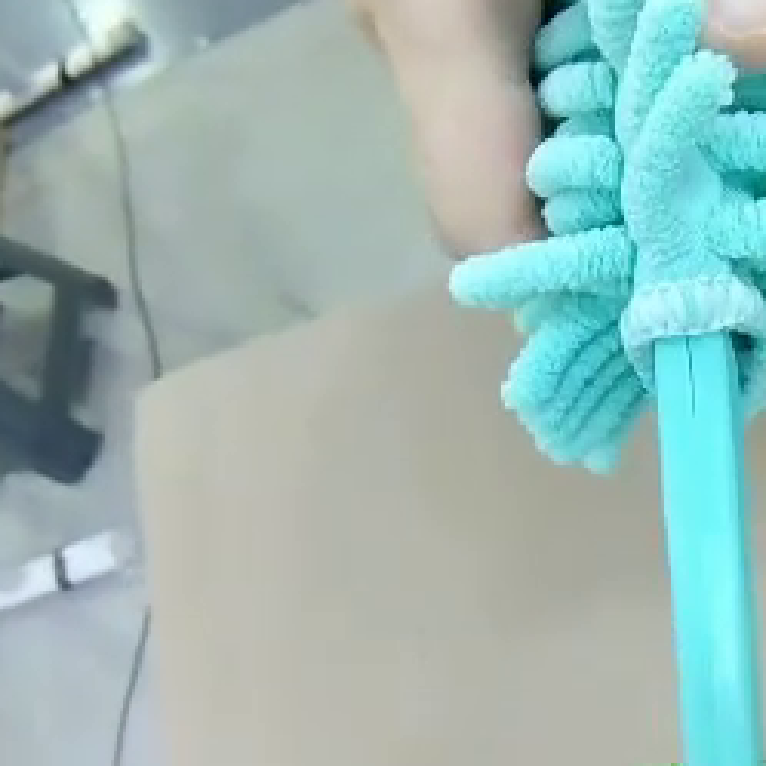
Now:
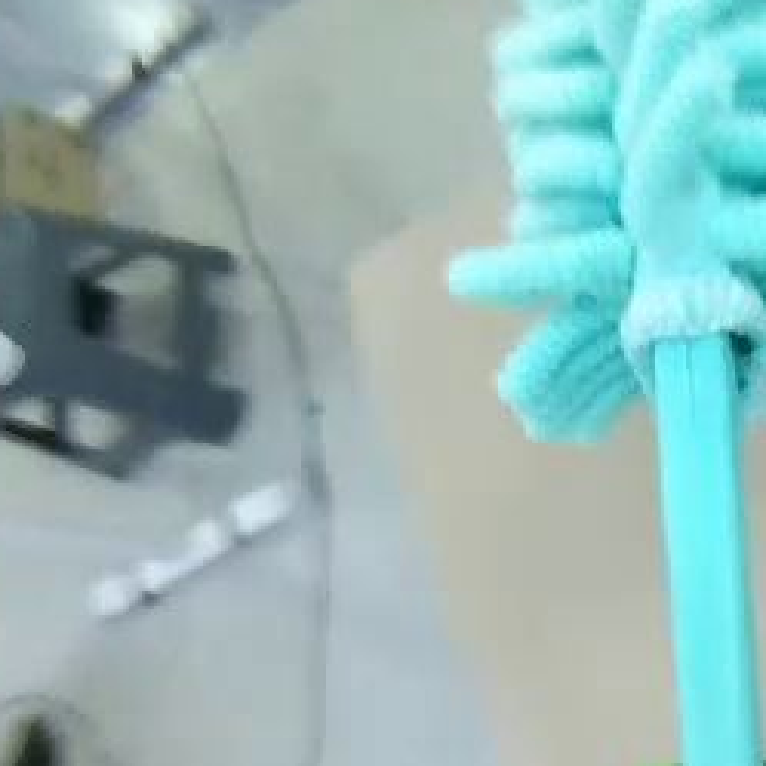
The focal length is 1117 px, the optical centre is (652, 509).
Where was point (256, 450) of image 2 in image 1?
[101, 496]
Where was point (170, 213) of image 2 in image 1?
[66, 235]
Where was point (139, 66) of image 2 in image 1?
[66, 74]
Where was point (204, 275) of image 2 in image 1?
[83, 305]
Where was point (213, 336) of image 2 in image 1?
[84, 370]
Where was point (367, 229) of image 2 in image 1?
[251, 292]
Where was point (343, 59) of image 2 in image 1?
[264, 112]
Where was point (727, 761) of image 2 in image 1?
moved
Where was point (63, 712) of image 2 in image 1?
out of view
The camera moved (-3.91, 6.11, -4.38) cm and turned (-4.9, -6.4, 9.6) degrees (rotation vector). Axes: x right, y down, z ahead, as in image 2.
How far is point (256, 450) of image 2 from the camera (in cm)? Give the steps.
Match in image 1: (101, 496)
Lens distortion: too large to triangulate
Depth by eye ~ 166.7 cm
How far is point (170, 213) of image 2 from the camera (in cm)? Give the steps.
Match in image 1: (66, 235)
Lens distortion: too large to triangulate
Depth by eye ~ 180.5 cm
